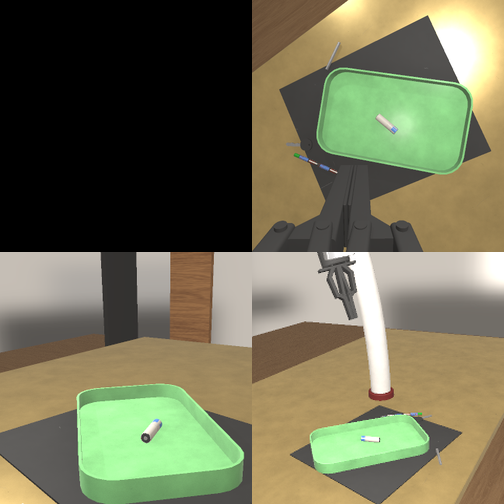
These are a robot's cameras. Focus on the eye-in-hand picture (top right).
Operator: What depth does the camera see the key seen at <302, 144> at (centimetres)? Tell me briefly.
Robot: 48.7 cm.
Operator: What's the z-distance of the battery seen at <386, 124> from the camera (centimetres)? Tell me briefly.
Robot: 45.1 cm from the camera.
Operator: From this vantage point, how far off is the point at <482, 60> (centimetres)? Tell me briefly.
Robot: Maybe 44.8 cm.
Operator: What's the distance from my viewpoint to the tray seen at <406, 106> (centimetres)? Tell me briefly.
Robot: Maybe 46.0 cm.
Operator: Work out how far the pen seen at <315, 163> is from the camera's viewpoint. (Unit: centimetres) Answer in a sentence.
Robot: It's roughly 47.9 cm from the lens.
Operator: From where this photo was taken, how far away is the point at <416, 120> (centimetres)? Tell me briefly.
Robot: About 45.7 cm from the camera.
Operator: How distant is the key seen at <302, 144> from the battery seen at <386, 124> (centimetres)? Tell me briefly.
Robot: Roughly 19.1 cm in a straight line.
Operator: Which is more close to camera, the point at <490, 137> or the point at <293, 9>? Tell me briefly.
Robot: The point at <490, 137>, by the look of it.
